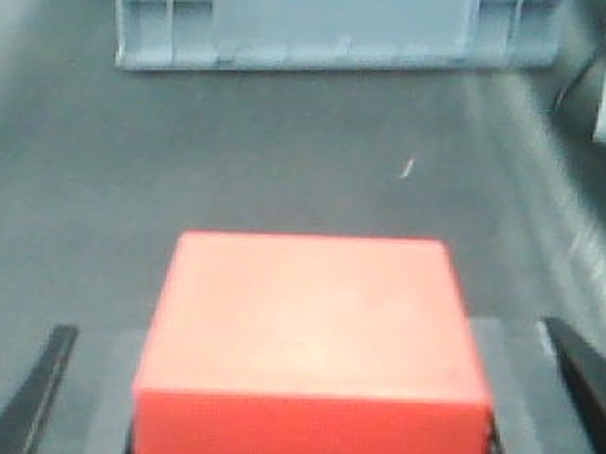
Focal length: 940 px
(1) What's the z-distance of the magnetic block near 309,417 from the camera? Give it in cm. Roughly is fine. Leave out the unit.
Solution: 9
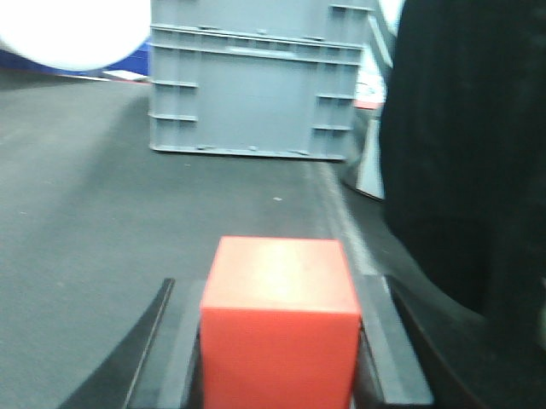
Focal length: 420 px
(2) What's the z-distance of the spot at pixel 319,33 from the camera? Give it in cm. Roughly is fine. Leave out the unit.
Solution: 79
